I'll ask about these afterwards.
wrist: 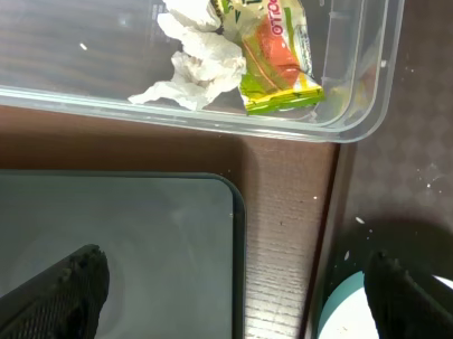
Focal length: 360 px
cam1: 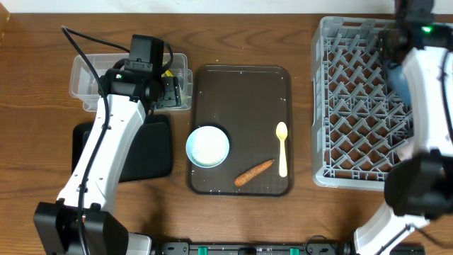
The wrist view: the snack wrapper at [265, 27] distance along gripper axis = 7.2 in
